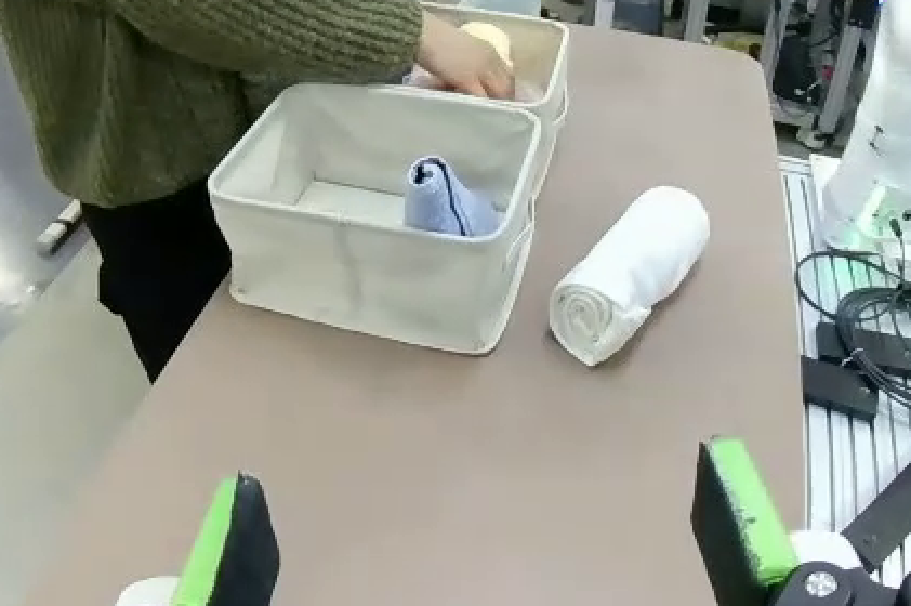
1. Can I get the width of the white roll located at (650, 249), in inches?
around 3.2 inches
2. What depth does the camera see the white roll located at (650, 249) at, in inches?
around 28.3 inches
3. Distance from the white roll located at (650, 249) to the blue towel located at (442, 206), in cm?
around 21.8 centimetres
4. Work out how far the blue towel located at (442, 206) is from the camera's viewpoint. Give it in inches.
around 25.3 inches
